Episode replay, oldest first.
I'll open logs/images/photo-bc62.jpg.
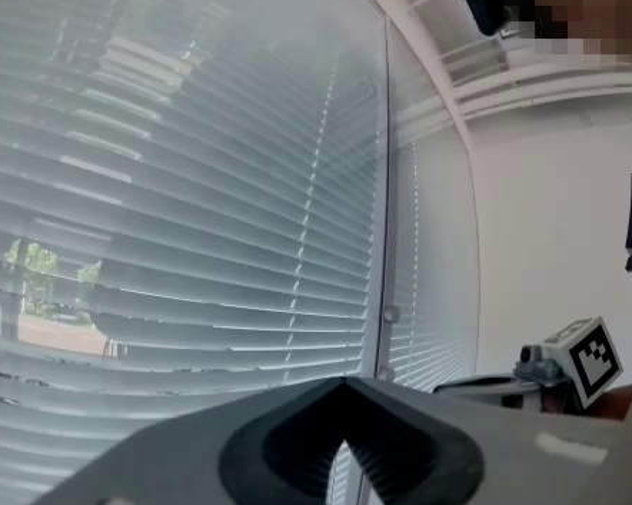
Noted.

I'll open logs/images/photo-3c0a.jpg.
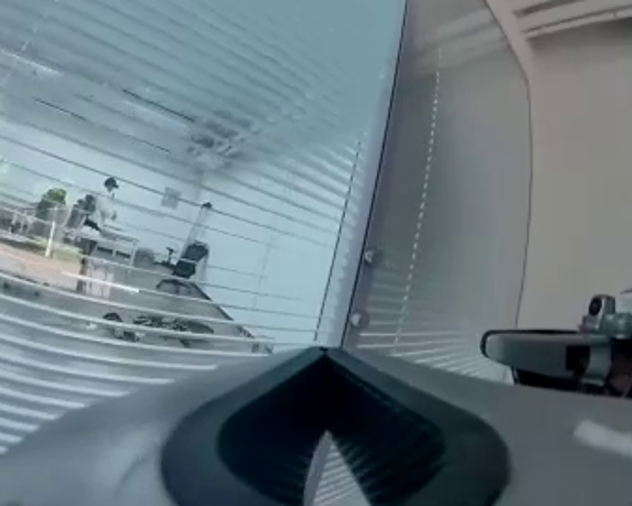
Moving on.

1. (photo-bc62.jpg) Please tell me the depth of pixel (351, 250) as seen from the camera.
About 36.2 cm from the camera.
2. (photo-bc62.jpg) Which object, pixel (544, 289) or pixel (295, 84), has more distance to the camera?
I think pixel (544, 289).
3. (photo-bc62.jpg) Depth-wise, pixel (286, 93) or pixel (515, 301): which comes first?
That's pixel (286, 93).
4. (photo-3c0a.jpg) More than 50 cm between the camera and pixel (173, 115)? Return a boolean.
False
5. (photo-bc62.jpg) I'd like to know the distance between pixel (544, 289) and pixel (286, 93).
176.1 cm
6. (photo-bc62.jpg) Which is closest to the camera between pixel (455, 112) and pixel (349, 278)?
Pixel (349, 278), by the look of it.
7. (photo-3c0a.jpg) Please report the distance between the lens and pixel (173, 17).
Depth: 26.8 cm.
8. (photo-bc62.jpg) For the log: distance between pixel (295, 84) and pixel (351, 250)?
Somewhere around 29.9 cm.
